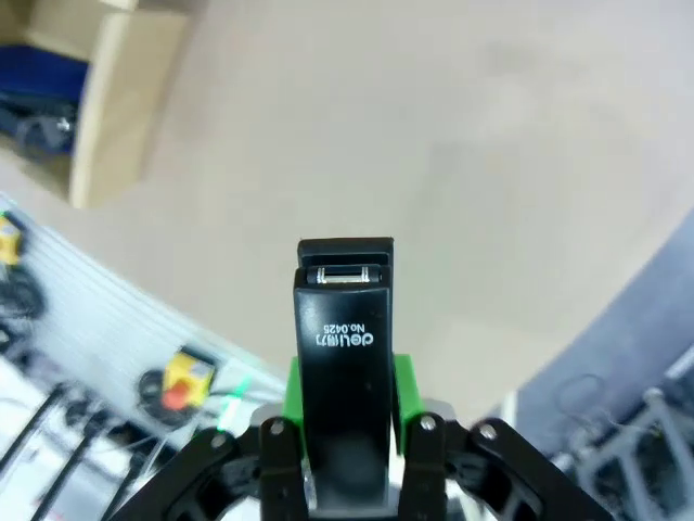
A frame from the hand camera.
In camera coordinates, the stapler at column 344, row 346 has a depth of 4.1 inches.
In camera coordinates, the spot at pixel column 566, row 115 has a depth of 10.3 inches.
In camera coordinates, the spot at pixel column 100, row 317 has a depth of 26.6 inches.
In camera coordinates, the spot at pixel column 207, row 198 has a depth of 14.0 inches.
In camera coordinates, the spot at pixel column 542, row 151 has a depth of 11.1 inches.
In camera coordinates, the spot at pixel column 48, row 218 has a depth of 16.0 inches.
